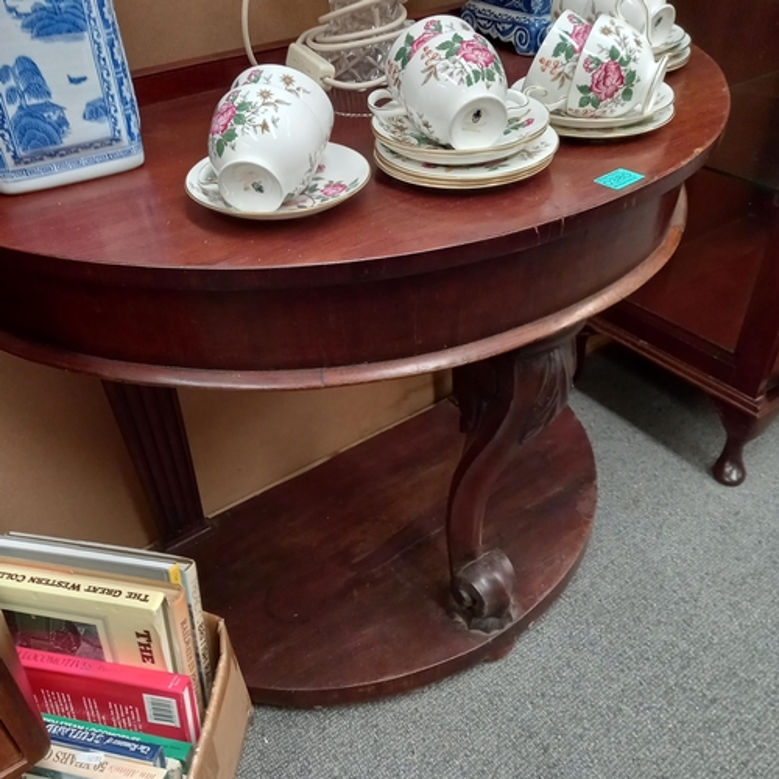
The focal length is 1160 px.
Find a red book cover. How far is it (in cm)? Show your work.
Pixel: (112, 694)
Opposite edges: (25, 670), (197, 715)
Size in pixels = √((197 - 25)² + (715 - 670)²) = 178 px
Real size ≈ 18.1 cm
Depth = focal length × real size / size in pixels = 1160 × 18.1 / 178 = 118.0 cm
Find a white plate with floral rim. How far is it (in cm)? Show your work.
Pixel: (310, 201)
Opposite edges: (195, 201), (370, 176)
Size in pixels = √((370 - 195)² + (201 - 176)²) = 177 px
Real size ≈ 15.6 cm
Depth = focal length × real size / size in pixels = 1160 × 15.6 / 177 = 102.2 cm
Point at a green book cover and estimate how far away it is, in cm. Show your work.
Pixel: (165, 743)
Opposite edges: (42, 714), (193, 754)
Size in pixels = √((193 - 42)² + (754 - 714)²) = 156 px
Real size ≈ 16.0 cm
Depth = focal length × real size / size in pixels = 1160 × 16.0 / 156 = 119.0 cm
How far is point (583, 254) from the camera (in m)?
1.039
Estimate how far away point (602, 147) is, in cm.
109.8
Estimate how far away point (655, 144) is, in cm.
109.0
